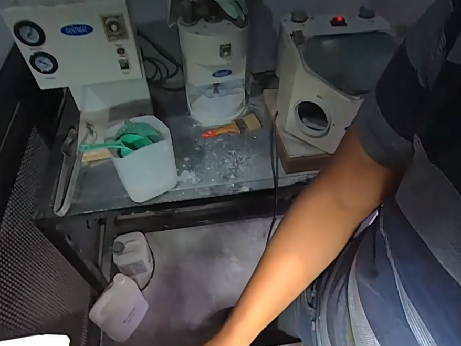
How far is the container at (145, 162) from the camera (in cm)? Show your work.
Edge pixels: (131, 118), (161, 194)
Actual size ≈ 21.9 cm
Apparent size = sqrt((161 - 131)^2 + (194 - 118)^2) = 82 px
Focal length ≈ 310 px
Depth = focal length * actual size / apparent size = 310 * 21.9 / 82 = 82.8 cm
